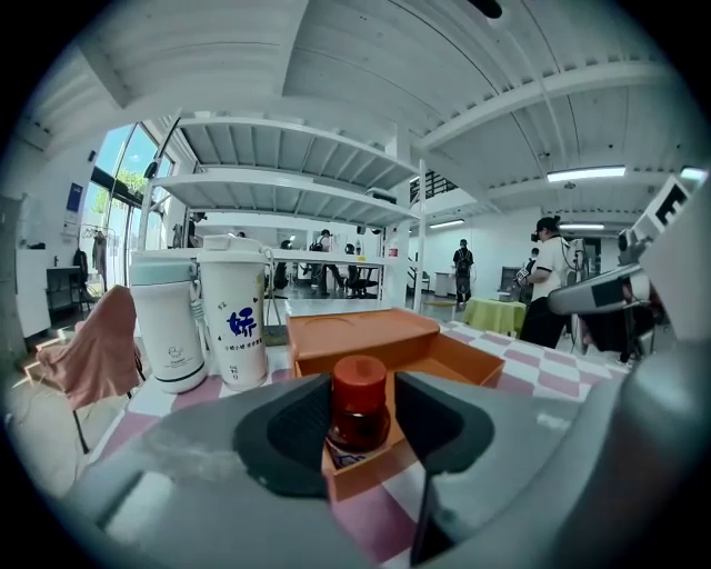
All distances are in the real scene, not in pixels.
- the point at <501, 309>–the point at <422, 167> distance: 146 centimeters
- the point at <242, 163> distance from viewpoint: 108 centimeters
- the point at <452, 232>-the point at <422, 167> closer to camera: the point at <422, 167>
- the point at <351, 221> distance to camera: 162 centimeters
- the point at <501, 309> camera range: 123 centimeters
- depth reading for the point at <256, 338>: 18 centimeters
